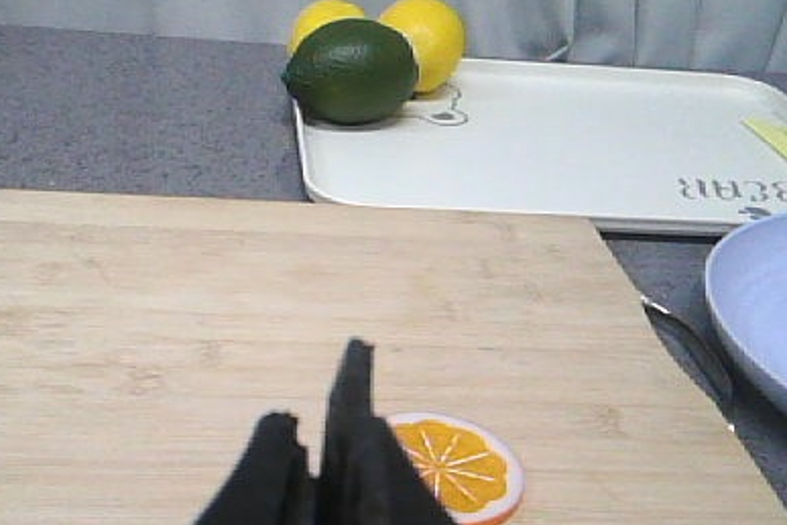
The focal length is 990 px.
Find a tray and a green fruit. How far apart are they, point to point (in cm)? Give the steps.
Tray: at (623, 147), depth: about 67.2 cm
Green fruit: at (352, 72), depth: about 62.2 cm
Offset across the image: about 18.7 cm
Depth offset = 67.2 - 62.2 = 5.0 cm
Total distance = sqrt(offset across the image^2 + depth offset^2) = sqrt(18.7^2 + 5.0^2) = 19.4 cm
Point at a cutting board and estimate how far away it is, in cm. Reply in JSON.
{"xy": [76, 357], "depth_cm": 38.6}
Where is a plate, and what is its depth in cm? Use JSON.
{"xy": [771, 273], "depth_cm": 49.9}
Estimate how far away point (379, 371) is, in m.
0.395
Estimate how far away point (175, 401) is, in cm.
36.7
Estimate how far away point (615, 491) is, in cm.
34.7
